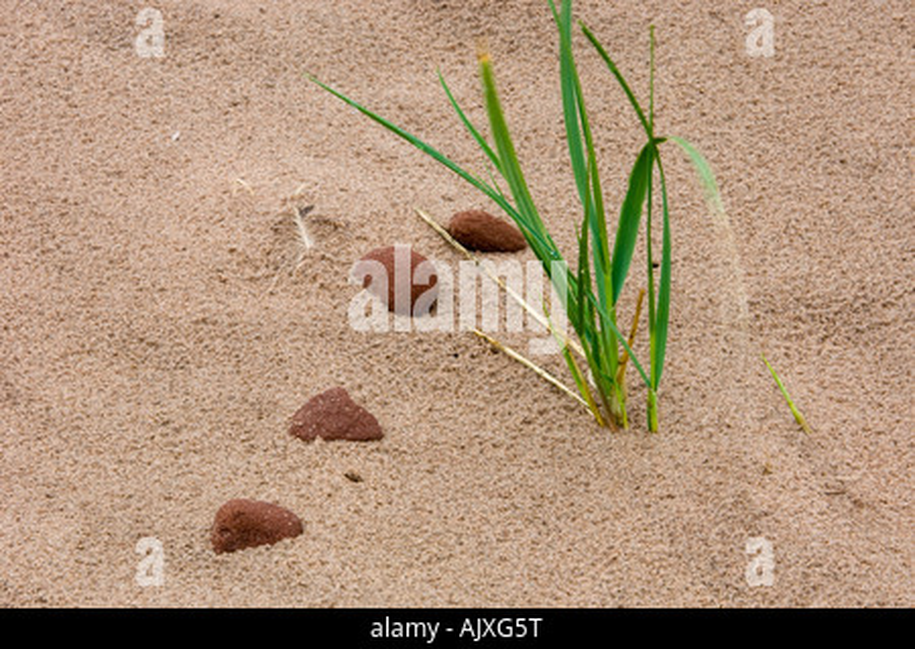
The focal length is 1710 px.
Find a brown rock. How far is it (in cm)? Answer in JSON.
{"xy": [253, 525], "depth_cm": 95.6}
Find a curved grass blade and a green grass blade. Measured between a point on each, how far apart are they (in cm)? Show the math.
Curved grass blade: at (661, 289), depth ≈ 91.2 cm
Green grass blade: at (460, 171), depth ≈ 89.8 cm
Offset in the image plane ≈ 12.4 cm
Depth offset = 91.2 - 89.8 = 1.4 cm
Total distance = √(offset in the image plane² + depth offset²) = √(12.4² + 1.4²) = 12.5 cm
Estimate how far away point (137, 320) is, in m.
1.085
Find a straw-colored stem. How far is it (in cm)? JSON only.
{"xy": [501, 283], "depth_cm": 107.6}
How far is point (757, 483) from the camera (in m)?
0.980
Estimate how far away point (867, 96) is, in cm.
124.6
